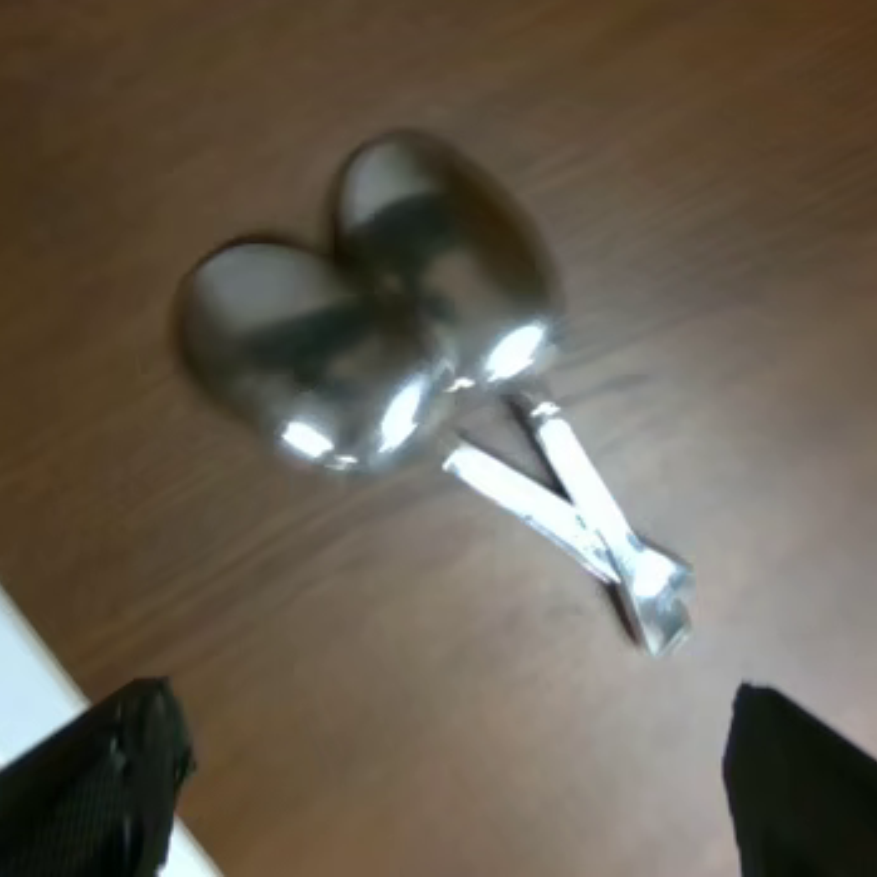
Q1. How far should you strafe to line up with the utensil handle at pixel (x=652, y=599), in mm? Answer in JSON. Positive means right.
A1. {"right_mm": 67}

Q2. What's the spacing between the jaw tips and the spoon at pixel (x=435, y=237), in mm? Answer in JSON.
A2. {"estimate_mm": 126}

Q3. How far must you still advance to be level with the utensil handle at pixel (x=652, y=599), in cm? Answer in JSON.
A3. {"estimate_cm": 14.9}

